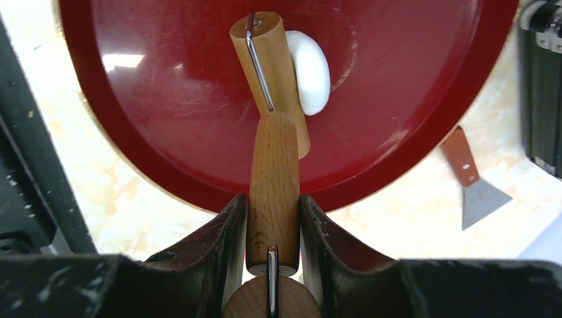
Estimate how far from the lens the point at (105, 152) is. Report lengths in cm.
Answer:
About 22.0 centimeters.
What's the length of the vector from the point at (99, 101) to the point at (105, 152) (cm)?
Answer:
About 5.4 centimeters.
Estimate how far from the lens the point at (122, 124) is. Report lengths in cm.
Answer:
About 20.1 centimeters.
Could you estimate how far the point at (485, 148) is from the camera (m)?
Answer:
About 0.335 meters.
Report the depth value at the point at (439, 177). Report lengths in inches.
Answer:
About 13.6 inches.
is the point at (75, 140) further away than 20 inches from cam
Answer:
No.
